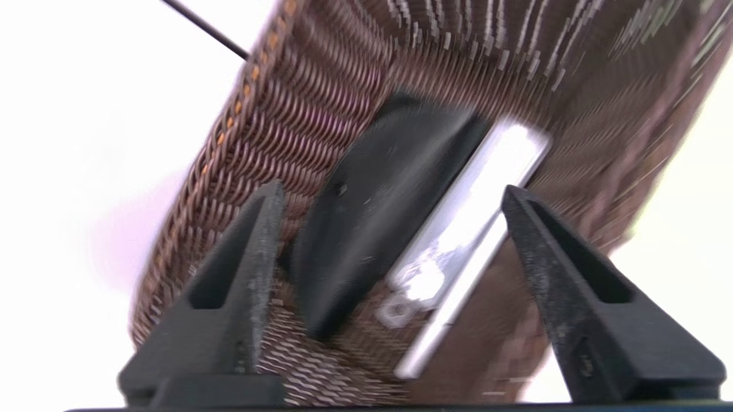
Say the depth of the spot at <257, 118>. 20.9 centimeters.
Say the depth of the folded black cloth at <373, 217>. 23.3 centimeters.
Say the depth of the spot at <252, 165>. 22.0 centimeters.
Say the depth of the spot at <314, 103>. 23.8 centimeters.
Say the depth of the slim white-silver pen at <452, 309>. 23.9 centimeters.
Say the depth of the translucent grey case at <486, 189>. 23.5 centimeters.
